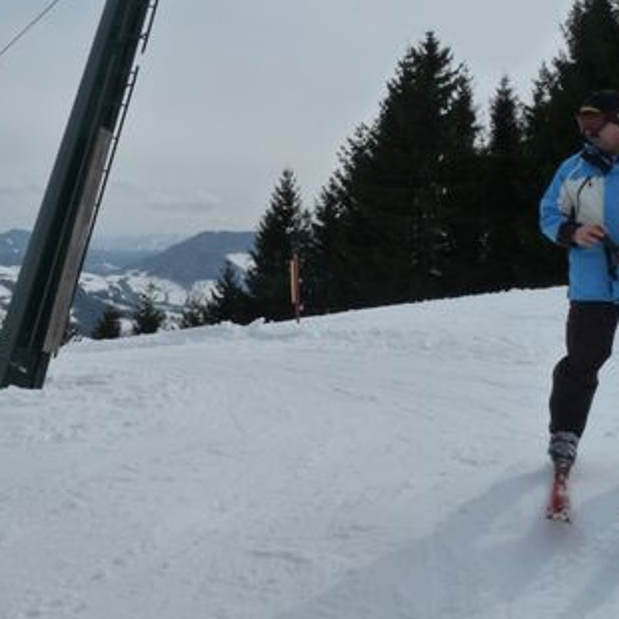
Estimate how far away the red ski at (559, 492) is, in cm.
383.5
